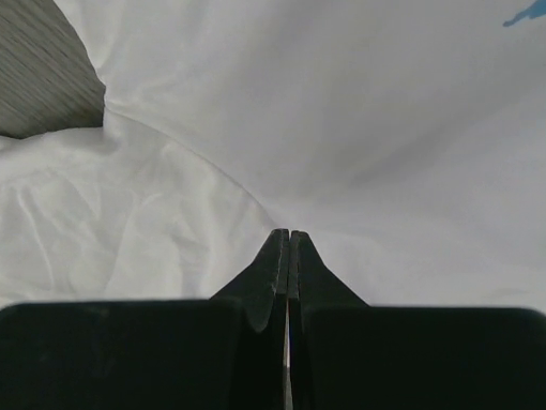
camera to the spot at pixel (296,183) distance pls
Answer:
16.4 cm from the camera.
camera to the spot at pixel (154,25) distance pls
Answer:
13.4 cm, roughly.
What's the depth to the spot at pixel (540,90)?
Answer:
Estimated at 13.4 cm.
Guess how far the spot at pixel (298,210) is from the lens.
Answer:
Looks like 17.1 cm.
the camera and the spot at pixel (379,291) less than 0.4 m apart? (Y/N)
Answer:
Y
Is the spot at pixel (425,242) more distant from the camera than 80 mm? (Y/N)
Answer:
Y
